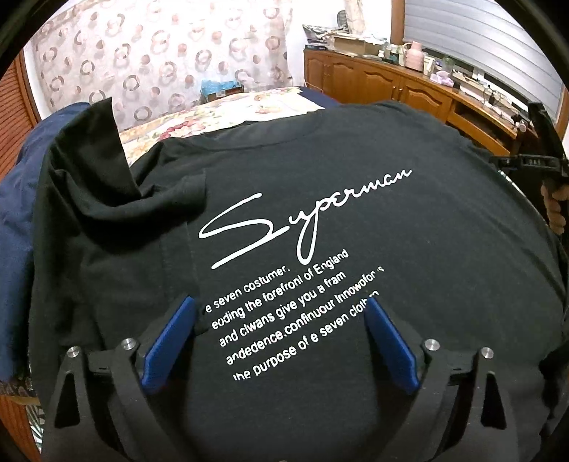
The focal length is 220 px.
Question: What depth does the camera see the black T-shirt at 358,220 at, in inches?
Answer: About 6 inches.

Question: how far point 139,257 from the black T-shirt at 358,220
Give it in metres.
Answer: They're about 0.16 metres apart.

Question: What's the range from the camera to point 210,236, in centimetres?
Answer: It's roughly 15 centimetres from the lens.

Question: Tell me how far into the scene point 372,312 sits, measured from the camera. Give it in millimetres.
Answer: It's about 102 millimetres away.

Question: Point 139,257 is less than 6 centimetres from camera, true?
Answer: No

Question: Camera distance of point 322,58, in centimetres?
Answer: Depth: 152 centimetres.

